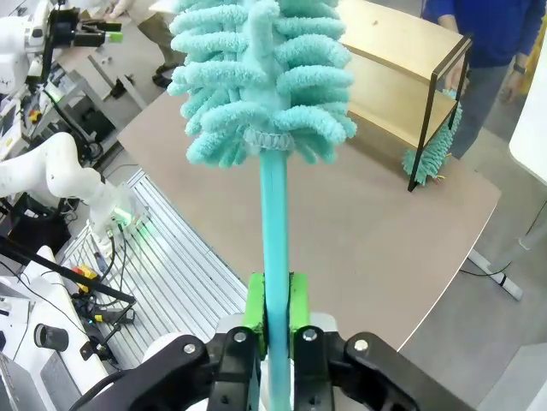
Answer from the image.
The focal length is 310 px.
Question: Point [497, 181] — depth? (Unit: inches)
Answer: 61.2

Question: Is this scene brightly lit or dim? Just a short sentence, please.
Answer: The scene is brightly lit.

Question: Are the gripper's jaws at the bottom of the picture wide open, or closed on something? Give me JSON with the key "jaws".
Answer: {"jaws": "closed on something"}

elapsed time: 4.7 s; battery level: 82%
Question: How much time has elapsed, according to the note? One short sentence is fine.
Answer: The elapsed time is 4.7 s.

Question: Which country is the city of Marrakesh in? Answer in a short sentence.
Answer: Marrakesh is in Morocco.

Question: What depth would a depth sensor at the camera report for point [33, 227]? (Unit: inches)
Answer: 71.3

Question: Straight-line distance, point [319, 355] to point [497, 181]? (Unit: inches)
Answer: 79.6

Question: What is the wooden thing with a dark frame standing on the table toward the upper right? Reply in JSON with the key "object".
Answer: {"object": "small shelf"}

